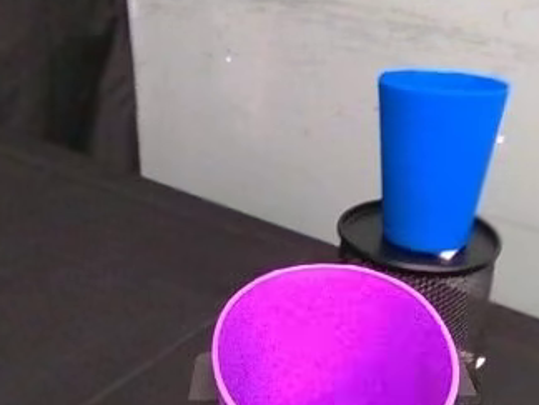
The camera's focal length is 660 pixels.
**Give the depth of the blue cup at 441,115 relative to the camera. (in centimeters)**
29.3

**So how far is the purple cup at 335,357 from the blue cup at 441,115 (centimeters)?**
15.5

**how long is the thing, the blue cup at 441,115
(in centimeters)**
9.5

